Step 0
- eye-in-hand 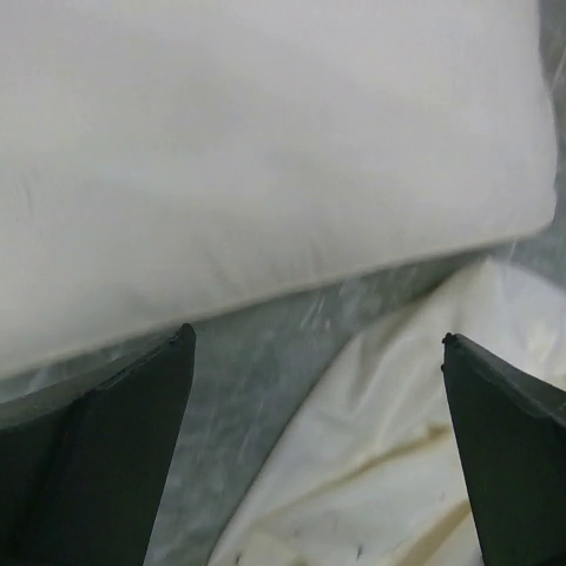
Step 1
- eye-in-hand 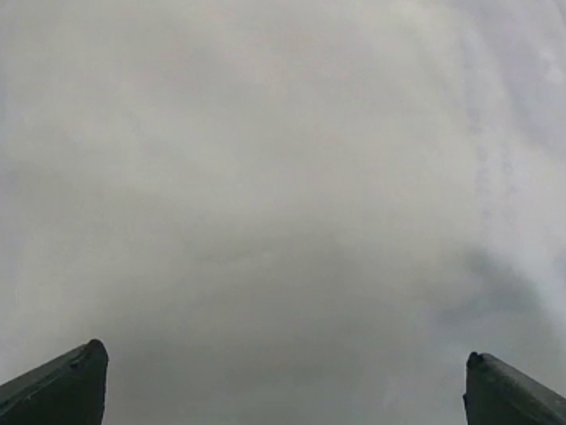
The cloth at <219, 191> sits ten centimetres from the gripper's fingertips.
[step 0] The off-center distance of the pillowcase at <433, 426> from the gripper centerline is eight centimetres to the right.
